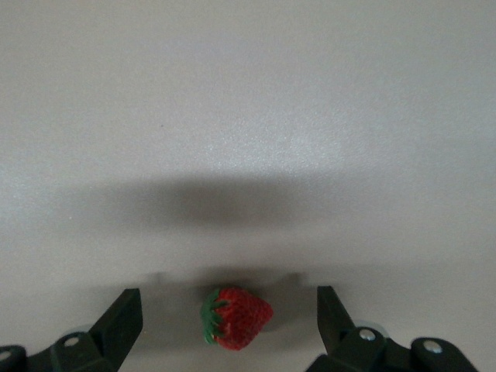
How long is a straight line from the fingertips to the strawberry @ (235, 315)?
About 11 millimetres.
